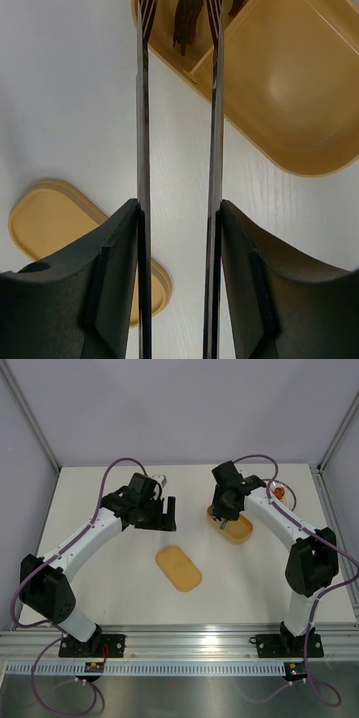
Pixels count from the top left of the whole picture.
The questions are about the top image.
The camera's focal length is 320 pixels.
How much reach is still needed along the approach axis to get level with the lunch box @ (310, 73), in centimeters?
12.5 cm
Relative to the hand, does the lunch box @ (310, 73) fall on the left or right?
right
